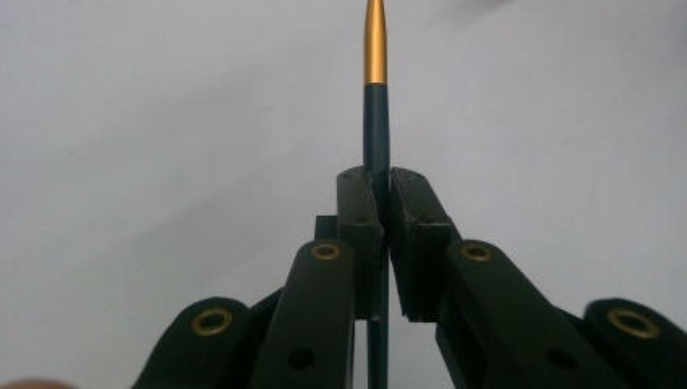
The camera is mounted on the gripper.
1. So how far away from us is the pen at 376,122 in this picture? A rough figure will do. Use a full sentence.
Measured from the camera, the pen at 376,122 is 92 mm away.
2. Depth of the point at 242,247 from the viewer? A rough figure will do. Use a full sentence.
From the lens, the point at 242,247 is about 163 mm away.
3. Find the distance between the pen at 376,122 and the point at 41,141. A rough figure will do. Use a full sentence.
The straight-line distance between the pen at 376,122 and the point at 41,141 is 176 mm.
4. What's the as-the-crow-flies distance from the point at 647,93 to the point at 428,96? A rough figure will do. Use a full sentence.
In the real scene, the point at 647,93 and the point at 428,96 are separated by 154 mm, point to point.
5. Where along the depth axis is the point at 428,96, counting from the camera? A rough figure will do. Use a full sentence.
The point at 428,96 has a depth from the camera of 209 mm.
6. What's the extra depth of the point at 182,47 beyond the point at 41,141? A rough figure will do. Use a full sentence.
From the camera, the point at 182,47 is more distant than the point at 41,141 by 31 mm.
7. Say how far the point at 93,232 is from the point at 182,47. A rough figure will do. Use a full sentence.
The point at 182,47 lies at a distance from the point at 93,232 of about 113 mm.
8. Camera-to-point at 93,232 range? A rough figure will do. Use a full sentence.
The camera is separated from the point at 93,232 by 158 mm.
